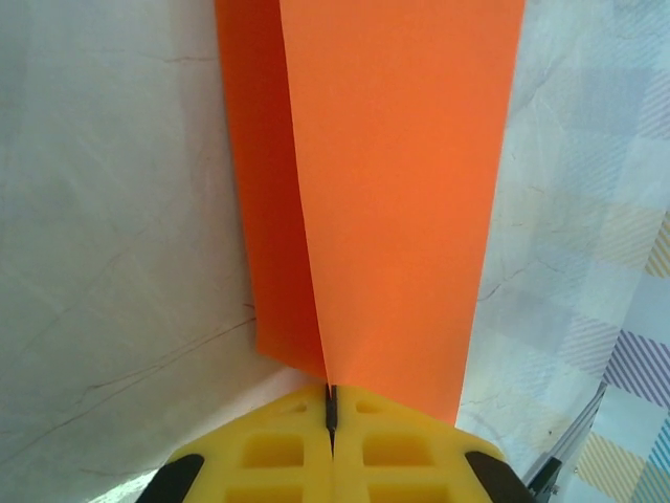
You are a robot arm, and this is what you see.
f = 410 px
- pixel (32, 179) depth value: 6 cm
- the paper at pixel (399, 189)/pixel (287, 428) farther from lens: The paper at pixel (399, 189)
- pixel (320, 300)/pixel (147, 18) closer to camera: Pixel (147, 18)
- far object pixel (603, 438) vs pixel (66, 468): Pixel (603, 438)
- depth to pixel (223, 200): 8 cm
